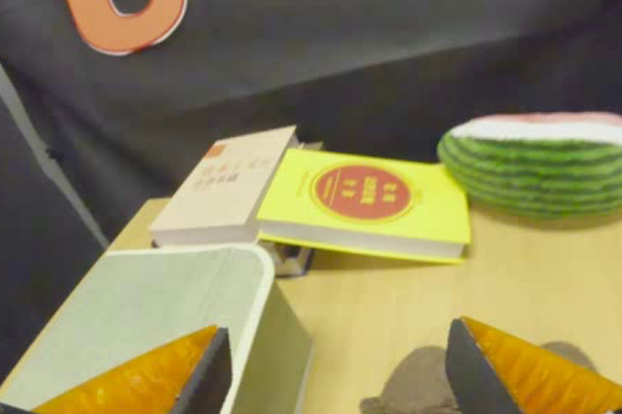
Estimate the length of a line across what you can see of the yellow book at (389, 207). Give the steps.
Actual span ≈ 26.9 cm
Opposite edges: (266, 193), (468, 217)
Apparent span = √((468 − 266)² + (217 − 193)²) = 203 px
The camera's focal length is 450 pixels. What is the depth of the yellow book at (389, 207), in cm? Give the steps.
Distance = focal length × actual span / apparent span = 450 × 26.9 / 203 = 59.6 cm
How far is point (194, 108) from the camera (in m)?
0.874
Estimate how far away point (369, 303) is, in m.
0.525
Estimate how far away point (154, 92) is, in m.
0.873
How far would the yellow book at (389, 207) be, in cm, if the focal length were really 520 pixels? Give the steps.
Distance = focal length × actual span / apparent span = 520 × 26.9 / 203 = 68.9 cm
